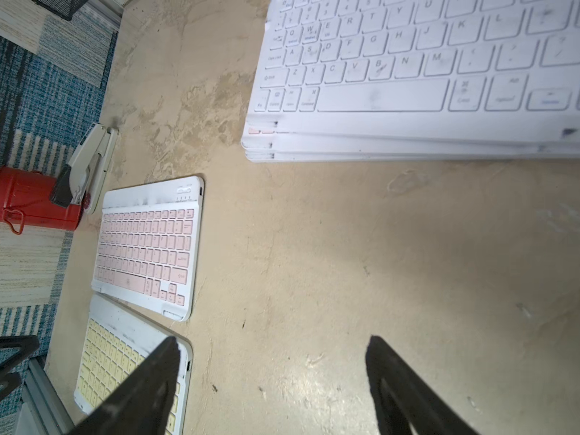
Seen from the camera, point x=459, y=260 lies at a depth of 151 mm.
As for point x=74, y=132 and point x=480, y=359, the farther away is point x=74, y=132.
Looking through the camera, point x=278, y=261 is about 212 mm away.
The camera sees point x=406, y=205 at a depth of 169 mm.
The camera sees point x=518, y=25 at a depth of 149 mm.
